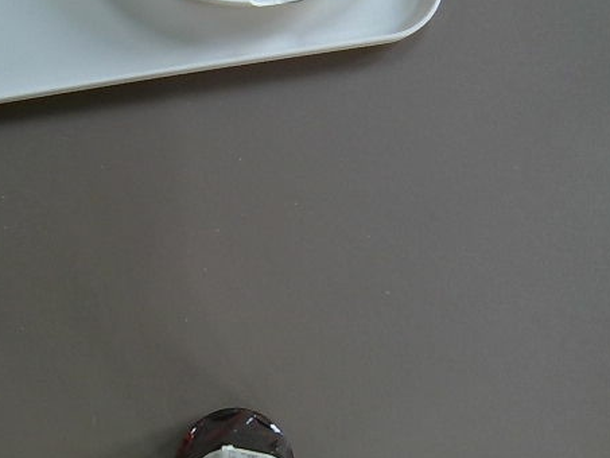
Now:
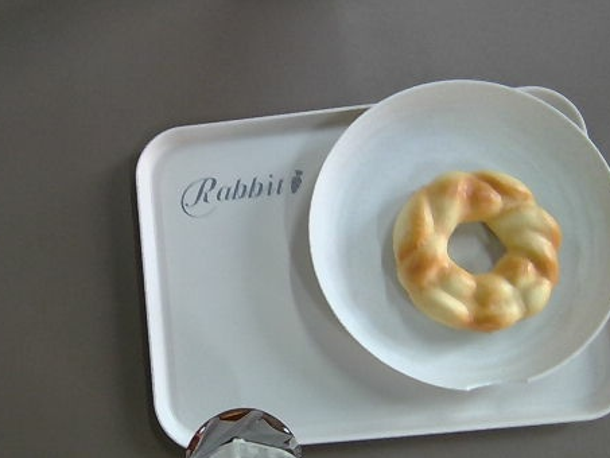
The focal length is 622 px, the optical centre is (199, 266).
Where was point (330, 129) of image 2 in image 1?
out of view
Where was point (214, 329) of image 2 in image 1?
out of view
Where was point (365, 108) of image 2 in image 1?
out of view
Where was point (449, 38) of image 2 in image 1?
out of view
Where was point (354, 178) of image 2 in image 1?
out of view
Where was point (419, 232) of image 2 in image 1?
out of view
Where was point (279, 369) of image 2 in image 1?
[58, 19]
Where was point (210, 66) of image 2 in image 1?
out of view
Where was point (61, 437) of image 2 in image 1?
out of view
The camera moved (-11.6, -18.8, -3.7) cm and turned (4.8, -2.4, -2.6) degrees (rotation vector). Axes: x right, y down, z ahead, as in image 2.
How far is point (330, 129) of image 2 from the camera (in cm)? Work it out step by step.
Same point in image 1: out of view, so can't triangulate
Depth by eye ≈ 44.0 cm
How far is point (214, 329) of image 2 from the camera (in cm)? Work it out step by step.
Same point in image 1: out of view, so can't triangulate
Depth by eye ≈ 42.8 cm
